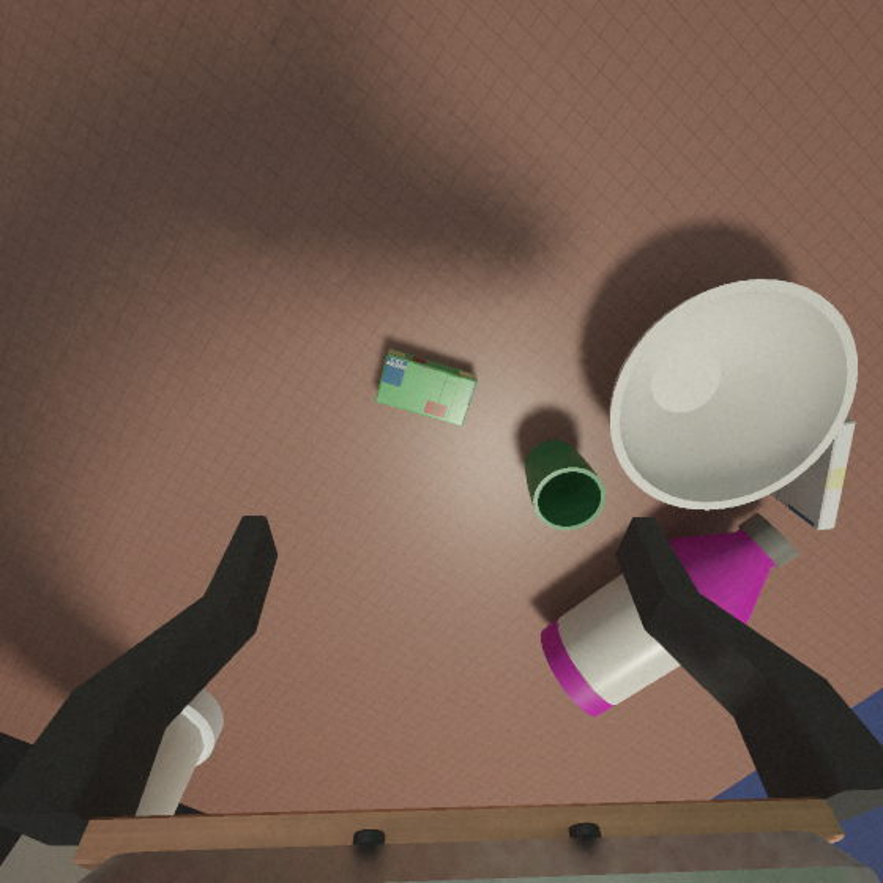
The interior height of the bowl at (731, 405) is 1.8 in.
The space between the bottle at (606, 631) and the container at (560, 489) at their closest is 2.5 in.
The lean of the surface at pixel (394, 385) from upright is 90 deg.
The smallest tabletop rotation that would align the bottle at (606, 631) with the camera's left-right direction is 45 deg.
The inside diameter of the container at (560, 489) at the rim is 1.3 in.
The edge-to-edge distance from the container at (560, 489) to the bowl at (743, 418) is 0.5 in.
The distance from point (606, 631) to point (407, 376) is 7.6 in.
